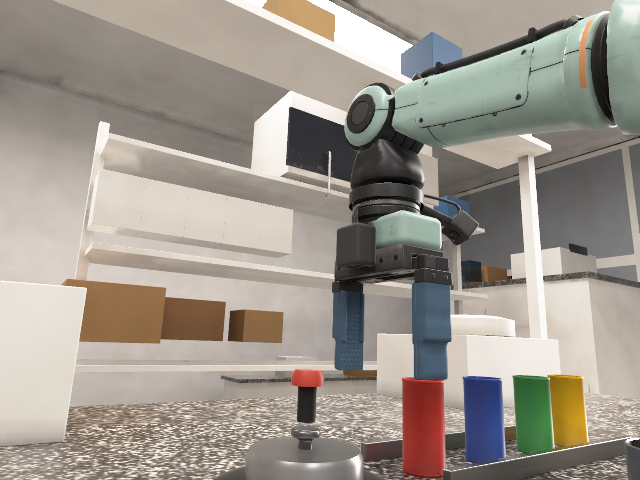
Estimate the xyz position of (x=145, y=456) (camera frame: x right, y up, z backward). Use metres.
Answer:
(-0.225, -0.279, -0.573)

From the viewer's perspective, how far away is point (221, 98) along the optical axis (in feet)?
13.85

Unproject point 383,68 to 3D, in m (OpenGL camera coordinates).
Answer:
(0.213, 0.574, -1.488)

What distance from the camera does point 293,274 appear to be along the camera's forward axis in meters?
2.64

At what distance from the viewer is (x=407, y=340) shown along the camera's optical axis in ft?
4.18

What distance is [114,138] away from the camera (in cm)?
218.7

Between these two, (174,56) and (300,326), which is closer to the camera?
(174,56)

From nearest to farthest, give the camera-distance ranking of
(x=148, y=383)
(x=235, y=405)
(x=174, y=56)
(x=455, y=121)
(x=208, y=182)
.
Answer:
(x=455, y=121)
(x=235, y=405)
(x=208, y=182)
(x=174, y=56)
(x=148, y=383)

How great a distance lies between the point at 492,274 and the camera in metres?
4.82

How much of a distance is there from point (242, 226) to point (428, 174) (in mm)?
1540

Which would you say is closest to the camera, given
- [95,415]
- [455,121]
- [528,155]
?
[455,121]

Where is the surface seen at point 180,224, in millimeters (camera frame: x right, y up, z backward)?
(-741, 82, -2360)

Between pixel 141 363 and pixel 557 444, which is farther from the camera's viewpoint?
pixel 141 363

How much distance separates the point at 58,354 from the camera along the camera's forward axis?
0.65 m

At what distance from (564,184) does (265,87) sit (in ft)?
11.87

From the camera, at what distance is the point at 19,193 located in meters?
3.80

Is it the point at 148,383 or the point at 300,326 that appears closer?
the point at 148,383

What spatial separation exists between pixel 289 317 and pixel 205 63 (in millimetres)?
2780

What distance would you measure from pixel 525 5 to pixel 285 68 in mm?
2298

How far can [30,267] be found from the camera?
3760 mm

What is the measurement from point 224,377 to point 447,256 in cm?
390.9

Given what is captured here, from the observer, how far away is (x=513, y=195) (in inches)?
225.37

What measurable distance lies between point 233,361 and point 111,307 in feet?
2.80
